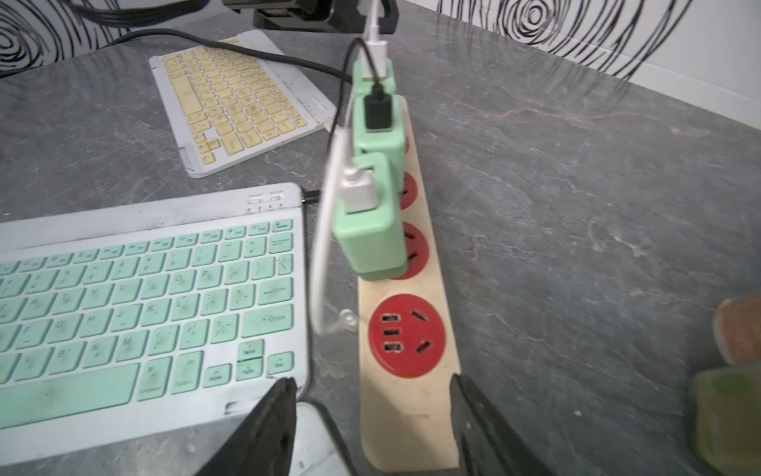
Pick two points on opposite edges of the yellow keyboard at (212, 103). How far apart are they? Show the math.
True span ≈ 12.2 cm
Endpoints: (170, 120), (278, 77)
Span in pixels = √((278 - 170)² + (120 - 77)²) = 116 px
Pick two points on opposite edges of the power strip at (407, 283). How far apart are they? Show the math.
True span ≈ 4.3 cm
Endpoints: (358, 285), (443, 283)
Span in pixels = √((443 - 358)² + (285 - 283)²) = 85 px
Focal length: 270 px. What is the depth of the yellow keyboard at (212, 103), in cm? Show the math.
Distance = focal length × true span / span in pixels = 270 × 12.2 / 116 = 28.4 cm
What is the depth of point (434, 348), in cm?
11.9
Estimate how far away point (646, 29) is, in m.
0.307
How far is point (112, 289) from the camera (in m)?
0.170
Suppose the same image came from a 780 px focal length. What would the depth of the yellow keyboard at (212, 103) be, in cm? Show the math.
Distance = focal length × true span / span in pixels = 780 × 12.2 / 116 = 82.0 cm
